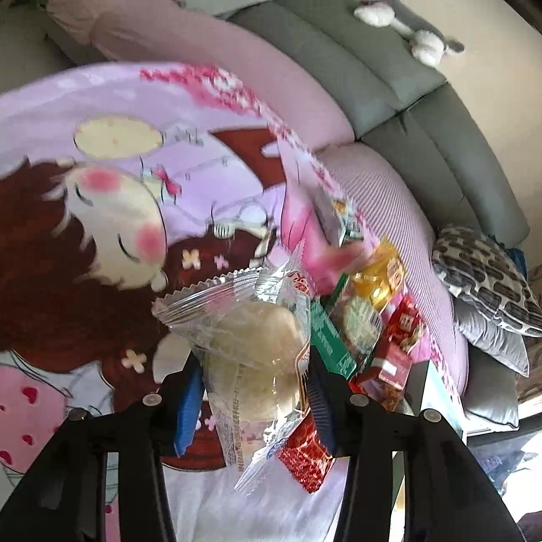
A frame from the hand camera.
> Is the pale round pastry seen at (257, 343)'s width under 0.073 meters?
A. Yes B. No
A
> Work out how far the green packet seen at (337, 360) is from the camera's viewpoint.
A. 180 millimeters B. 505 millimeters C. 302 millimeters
A
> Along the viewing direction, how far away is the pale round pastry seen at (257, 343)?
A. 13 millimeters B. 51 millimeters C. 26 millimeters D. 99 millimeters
D
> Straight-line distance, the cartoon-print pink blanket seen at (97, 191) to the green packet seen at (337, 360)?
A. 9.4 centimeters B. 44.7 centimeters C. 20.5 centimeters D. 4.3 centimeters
C
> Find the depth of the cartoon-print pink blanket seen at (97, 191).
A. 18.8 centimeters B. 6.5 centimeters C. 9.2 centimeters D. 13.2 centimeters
D
